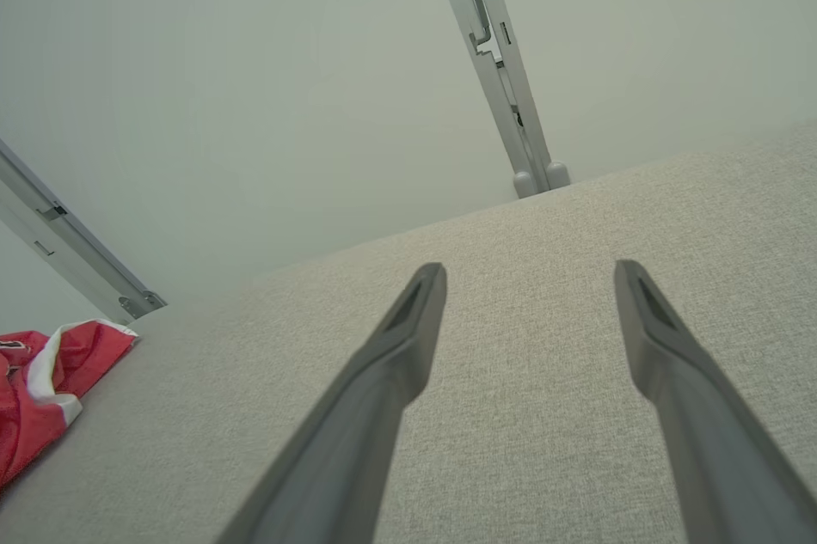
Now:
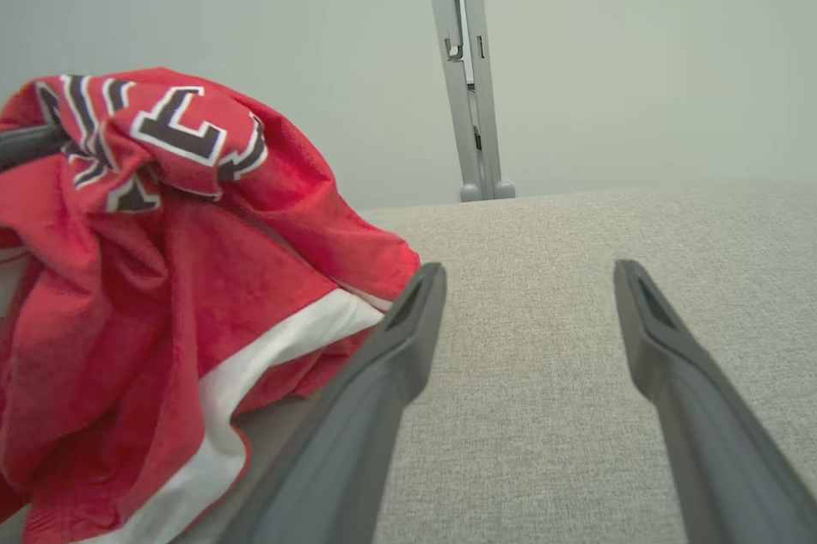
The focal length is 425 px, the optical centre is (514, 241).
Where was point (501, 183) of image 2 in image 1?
[552, 164]
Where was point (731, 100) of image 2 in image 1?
[786, 23]
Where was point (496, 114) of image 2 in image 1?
[534, 98]
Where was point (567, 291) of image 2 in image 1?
hidden
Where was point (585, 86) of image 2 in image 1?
[620, 46]
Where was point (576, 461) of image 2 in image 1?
[667, 472]
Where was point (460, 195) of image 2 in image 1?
[514, 185]
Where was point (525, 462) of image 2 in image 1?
[616, 477]
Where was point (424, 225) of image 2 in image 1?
[482, 235]
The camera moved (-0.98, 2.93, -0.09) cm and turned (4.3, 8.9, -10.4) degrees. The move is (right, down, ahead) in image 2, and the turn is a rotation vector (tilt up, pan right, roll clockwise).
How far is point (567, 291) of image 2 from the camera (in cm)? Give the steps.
Match in image 1: hidden, so can't triangulate
Estimated depth ~ 30.6 cm
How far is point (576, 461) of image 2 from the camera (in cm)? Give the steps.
Match in image 1: (667, 472)
Lens distortion: small
Without the rotation = (667, 472) rotated by (-4.3, -8.9, 10.4) degrees = (555, 524)
Parallax in y = 524 - 461 = 63 px
Pixels from centre = 524 - 241 = 283 px
Depth = (focal length * move down - pixels from centre * move ahead) / parallax = (425 * 2.93 - 283 * (-0.09)) / 63 = (1245.25 - (-25.47)) / 63 = 1270.72 / 63 = 20.2 cm
